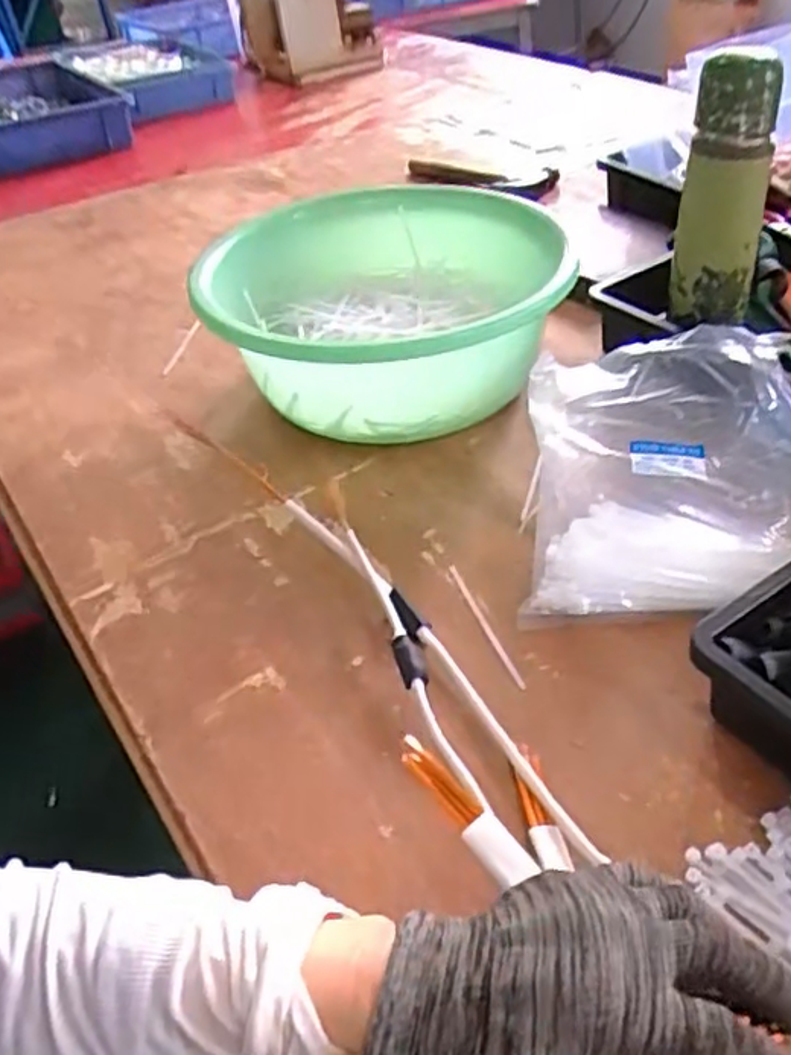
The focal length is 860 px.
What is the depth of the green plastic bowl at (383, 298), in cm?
75.6
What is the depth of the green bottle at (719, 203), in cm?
68.5
